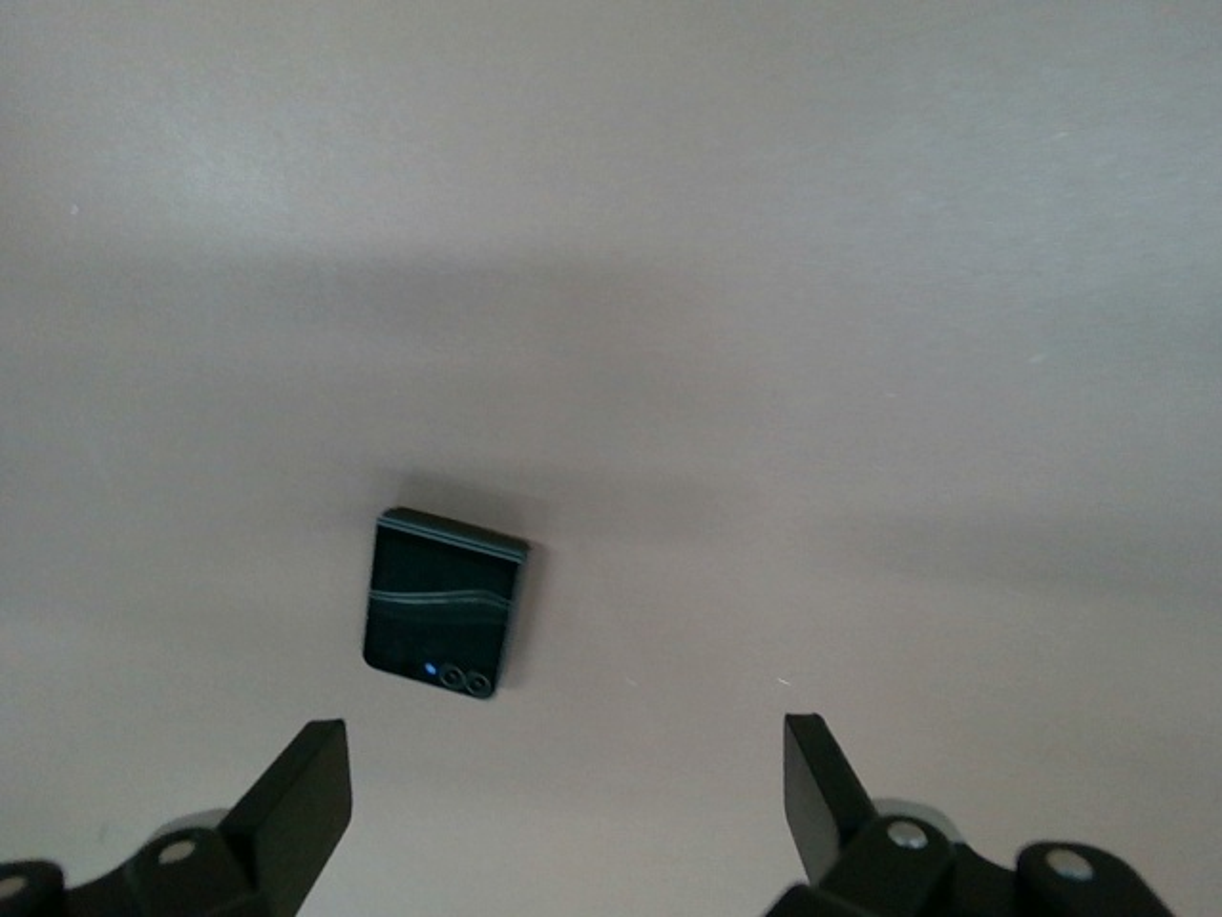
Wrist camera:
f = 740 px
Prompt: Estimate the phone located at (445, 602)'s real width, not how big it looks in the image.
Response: 69 millimetres

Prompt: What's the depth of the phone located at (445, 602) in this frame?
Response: 346 millimetres

